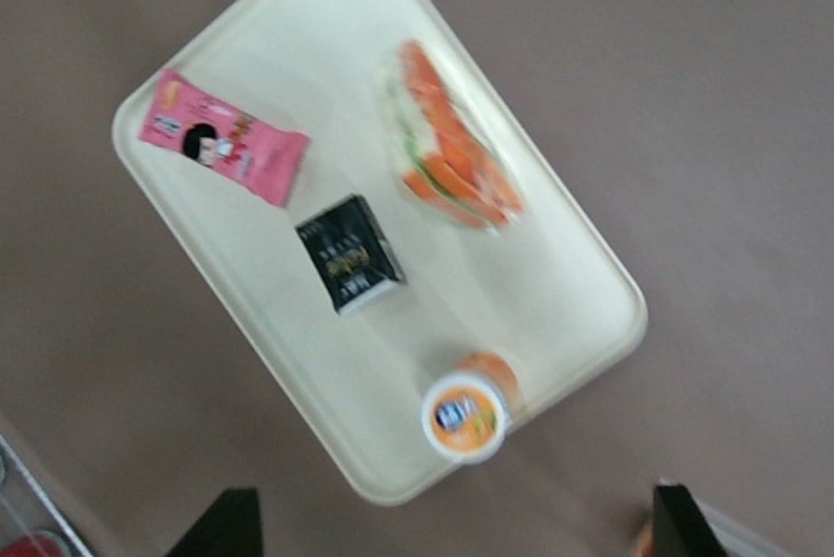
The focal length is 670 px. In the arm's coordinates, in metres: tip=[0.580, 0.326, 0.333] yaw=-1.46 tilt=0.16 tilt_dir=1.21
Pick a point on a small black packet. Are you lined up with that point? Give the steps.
Small black packet: pixel (345, 243)
Where the gripper would land: (563, 309)
Offset right in the picture ≈ -0.154 m
Offset up in the picture ≈ 0.051 m
Picture right, in the arm's axes = (cos(yaw), sin(yaw)) = (cos(-1.46), sin(-1.46)) = (0.111, -0.994)
Picture up, in the arm's axes = (-sin(yaw), cos(yaw)) = (0.994, 0.111)
Move = offset right × picture right + offset up × picture up = -0.154 × (0.111, -0.994) + 0.051 × (0.994, 0.111) = (0.034, 0.159) m
Target = tip + move = (0.580, 0.326) + (0.034, 0.159) = (0.614, 0.485) m
Distance to move = √(0.034² + 0.159²) = 0.163 m
Lined up (within 0.02 m)? 0.163 ≥ 0.02, so no
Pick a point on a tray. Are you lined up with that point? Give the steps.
Tray: pixel (538, 292)
Where the gripper would land: (563, 309)
Offset right in the picture ≈ -0.019 m
Offset up in the picture ≈ 0.013 m
Picture right, in the arm's axes = (cos(yaw), sin(yaw)) = (cos(-1.46), sin(-1.46)) = (0.111, -0.994)
Picture up, in the arm's axes = (-sin(yaw), cos(yaw)) = (0.994, 0.111)
Move = offset right × picture right + offset up × picture up = -0.019 × (0.111, -0.994) + 0.013 × (0.994, 0.111) = (0.011, 0.020) m
Target = tip + move = (0.580, 0.326) + (0.011, 0.020) = (0.591, 0.346) m
Distance to move = √(0.011² + 0.020²) = 0.023 m
Lined up (within 0.02 m)? 0.023 ≥ 0.02, so no
